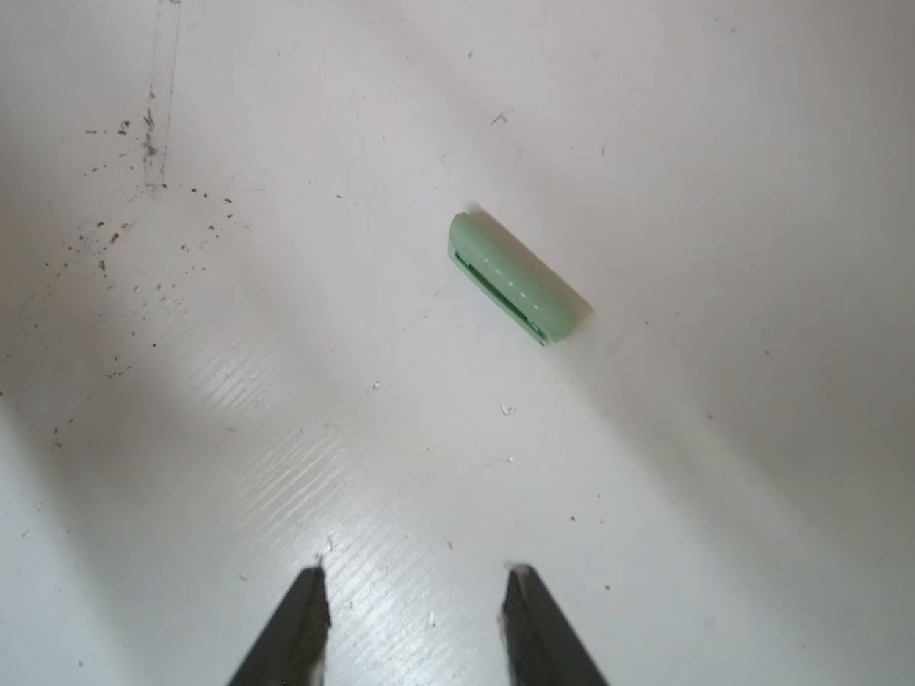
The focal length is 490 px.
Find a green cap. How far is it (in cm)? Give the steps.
Pixel: (521, 276)
Opposite edges: (452, 219), (573, 331)
Span in pixels = √((573 - 452)² + (331 - 219)²) = 165 px
Physical span ≈ 6.0 cm
Distance from the camera = focal length × physical span / span in pixels = 490 × 6.0 / 165 = 17.8 cm
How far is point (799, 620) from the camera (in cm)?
16.7
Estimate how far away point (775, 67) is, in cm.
17.8
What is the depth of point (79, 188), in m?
0.24
